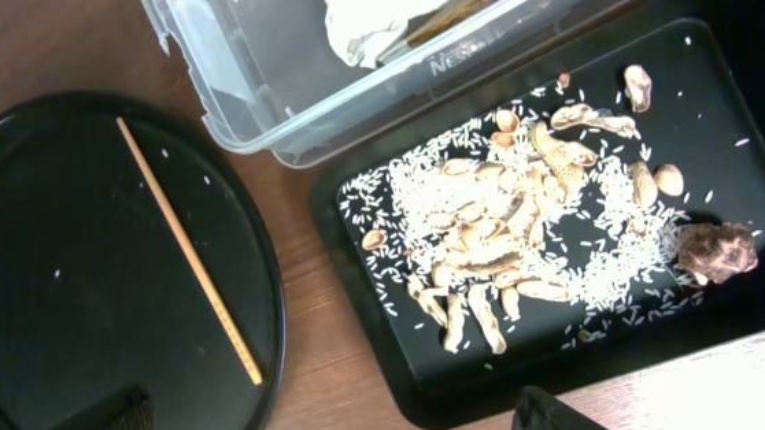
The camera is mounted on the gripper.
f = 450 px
Question: How far does the shallow tray @ x=451, y=388 sit to either side of the jaws? Give it in cm. Format: JSON Positive means right.
Answer: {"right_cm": 8.5}

Question: Measure the sideways offset of the chopstick @ x=165, y=206 from the jaws. Give it in cm. Format: JSON Positive means right.
Answer: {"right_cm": -13.5}

Question: Along the gripper's pointing direction, would the chopstick @ x=165, y=206 lie beyond a 10 centimeters advance? Format: JSON
Answer: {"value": true}

Question: In the direction the fingers point, how far is the shallow tray @ x=451, y=388 ahead of the jaws? Give it in cm. Format: JSON
Answer: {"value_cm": 17.4}

